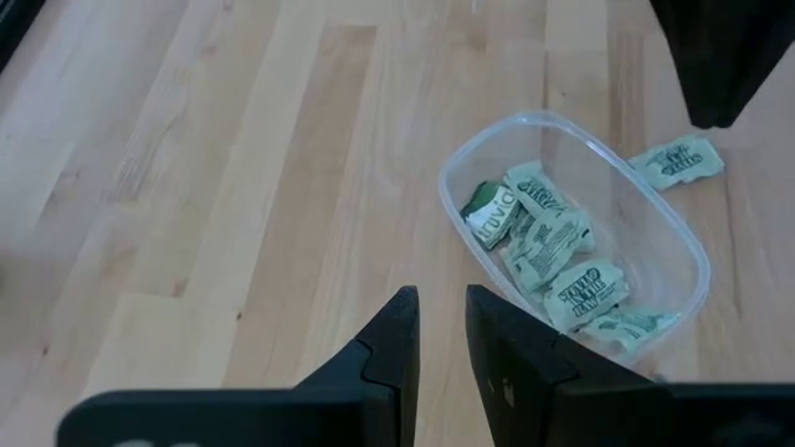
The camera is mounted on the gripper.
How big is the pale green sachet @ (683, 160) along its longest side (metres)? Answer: 0.050 m
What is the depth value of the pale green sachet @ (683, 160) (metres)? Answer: 0.267 m
